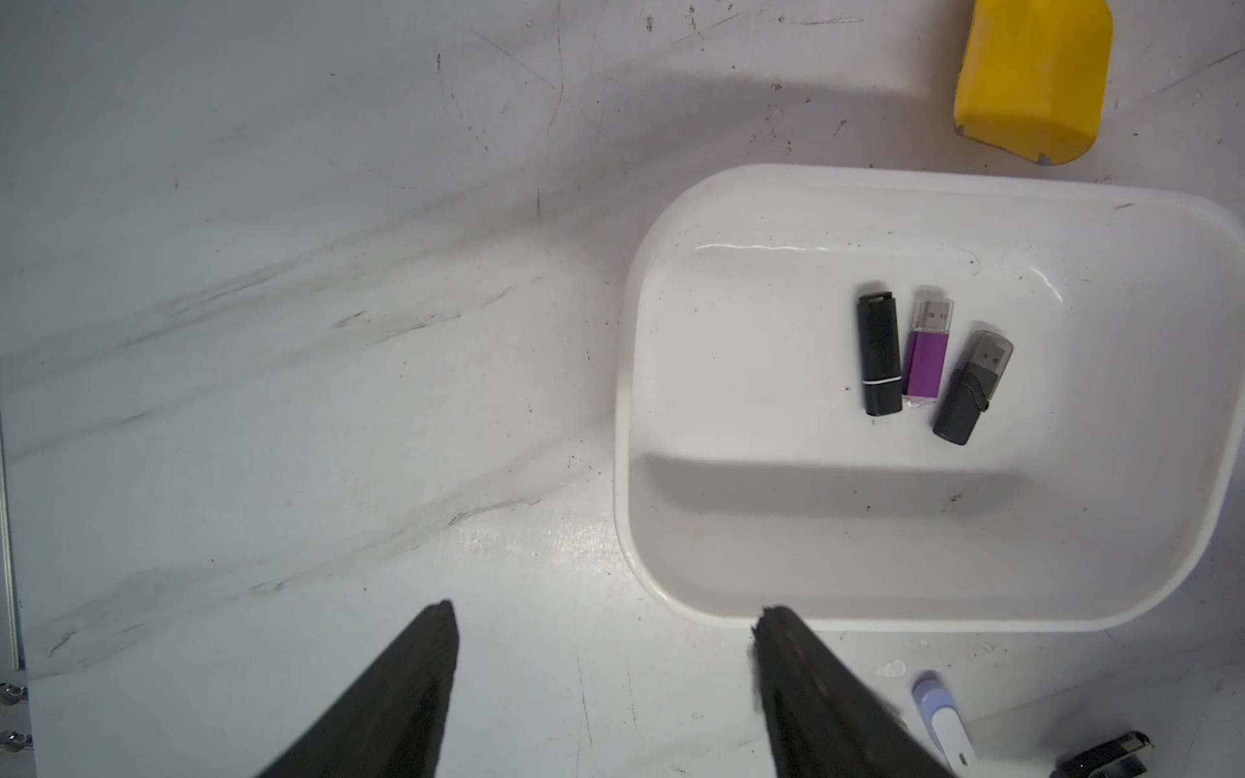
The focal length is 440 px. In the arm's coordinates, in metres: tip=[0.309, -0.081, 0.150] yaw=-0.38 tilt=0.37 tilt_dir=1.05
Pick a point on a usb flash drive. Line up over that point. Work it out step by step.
Usb flash drive: at (931, 322)
Spot straight below the gripper: (600, 457)
Error right in the image ≈ 0.165 m
Error up in the image ≈ 0.065 m
Image right, in the arm's axes = (cos(yaw), sin(yaw)) = (cos(-0.38), sin(-0.38)) = (0.929, -0.371)
Image up, in the arm's axes = (-sin(yaw), cos(yaw)) = (0.371, 0.929)
Move = error right * image right + error up * image up = 0.165 * (0.929, -0.371) + 0.065 * (0.371, 0.929) = (0.177, -0.001) m
Goal = tip + move = (0.309, -0.081) + (0.177, -0.001) = (0.486, -0.082) m
Distance to move = sqrt(0.177^2 + (-0.001)^2) = 0.177 m
Lined up to begin with (within 0.02 m)? 0.177 >= 0.02, so no
